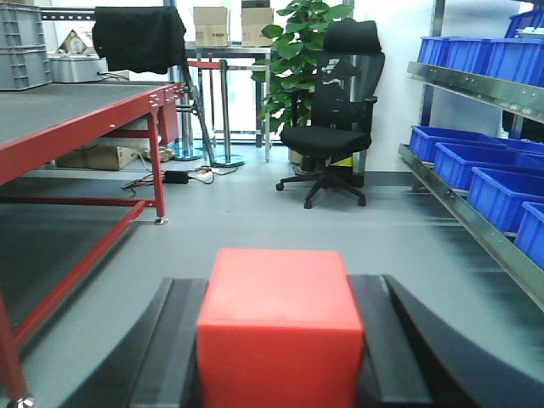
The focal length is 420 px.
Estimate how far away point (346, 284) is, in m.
0.10
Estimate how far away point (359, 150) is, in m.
2.72
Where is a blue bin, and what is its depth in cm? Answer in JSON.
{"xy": [497, 193], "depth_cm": 164.3}
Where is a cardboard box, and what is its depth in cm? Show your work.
Position in the image: (212, 33)
Opposite edges: (195, 26), (228, 26)
Size in the image = 228 - 195 = 33 px
True size ~ 26.2 cm
Distance from the camera = focal length * true size / size in the image = 420 * 26.2 / 33 = 333.5 cm
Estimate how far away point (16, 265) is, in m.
2.03
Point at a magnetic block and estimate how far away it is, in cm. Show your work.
Position in the image: (280, 326)
Opposite edges: (197, 328), (362, 328)
Size in the image = 362 - 197 = 165 px
True size ~ 3.2 cm
Distance from the camera = focal length * true size / size in the image = 420 * 3.2 / 165 = 8.1 cm
